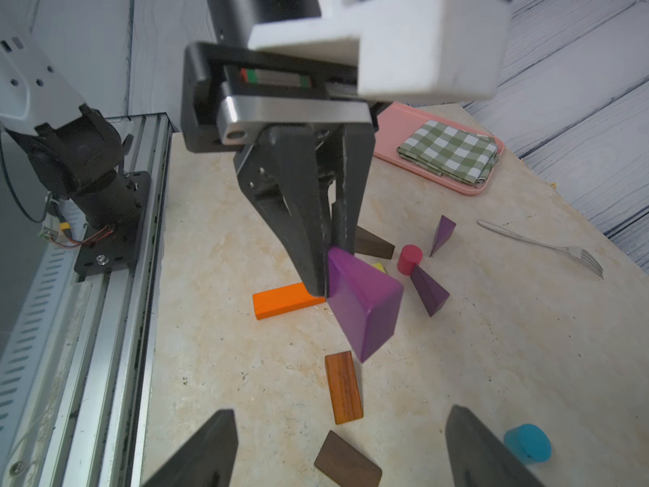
As the picture shows it, must the dark brown wedge at (370,245) be moved right or left so that it lines up with the unmoving gripper?
(1) right
(2) left
(2) left
Does a 70 centimetres forward stroke of the gripper leave the fingertips short of the dark brown wedge at (370,245)?
(1) Yes
(2) No
(2) No
Would the pink cylinder at (409,259) be close enough for the gripper fingertips to reach if they can move at most 14 centimetres in a straight line?
(1) No
(2) Yes
(1) No
